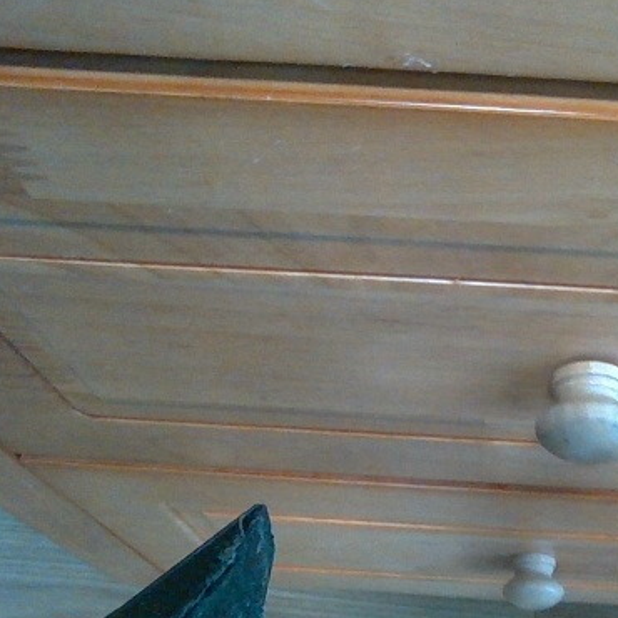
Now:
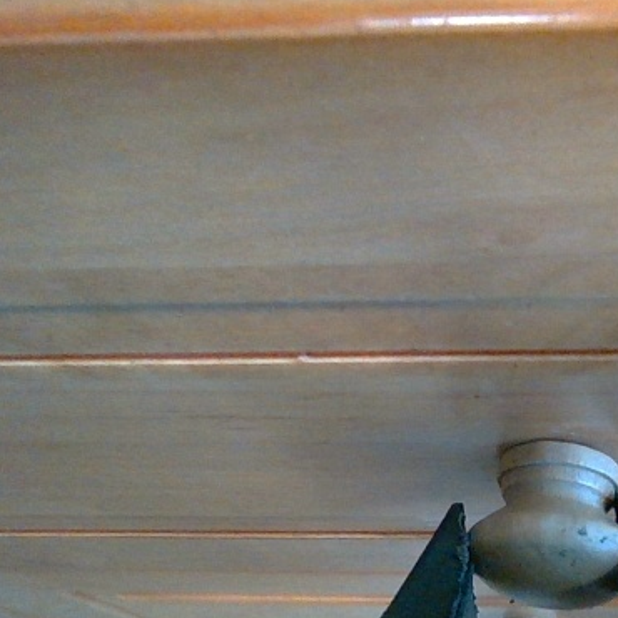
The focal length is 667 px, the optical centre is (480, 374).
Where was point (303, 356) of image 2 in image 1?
[458, 280]
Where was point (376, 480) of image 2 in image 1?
[464, 377]
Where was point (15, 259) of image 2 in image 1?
[324, 205]
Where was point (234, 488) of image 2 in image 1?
[367, 380]
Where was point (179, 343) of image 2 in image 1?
[391, 261]
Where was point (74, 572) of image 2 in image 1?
[194, 470]
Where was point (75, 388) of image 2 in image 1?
[315, 288]
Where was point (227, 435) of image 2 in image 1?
[387, 331]
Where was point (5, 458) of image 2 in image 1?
[231, 344]
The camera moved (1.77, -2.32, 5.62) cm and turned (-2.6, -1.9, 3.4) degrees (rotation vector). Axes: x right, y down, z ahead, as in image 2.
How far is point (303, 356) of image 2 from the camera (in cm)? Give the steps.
Match in image 1: (458, 280)
Lens distortion: small
Without the rotation = (458, 280) rotated by (2.6, 1.9, -3.4) degrees = (474, 250)
Parallax in x = 474 - 303 = 171 px
Pixels from centre = 474 - 480 = -6 px
Depth = (focal length * move right - pixels from centre * move ahead) / parallax = (667 * 1.77 - (-6) * 5.62) / 171 = (1180.59 - (-33.72)) / 171 = 1214.31 / 171 = 7.1 cm
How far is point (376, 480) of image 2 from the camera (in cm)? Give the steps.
Match in image 1: (464, 377)
Lens distortion: small
Without the rotation = (464, 377) rotated by (2.6, 1.9, -3.4) degrees = (485, 347)
Parallax in y = 347 - 480 = -133 px
Pixels from centre = 347 - 374 = -27 px
Depth = (focal length * move down - pixels from centre * move ahead) / parallax = (667 * (-2.32) - (-27) * 5.62) / (-133) = (-1547.44 - (-151.74)) / (-133) = -1395.7 / (-133) = 10.5 cm
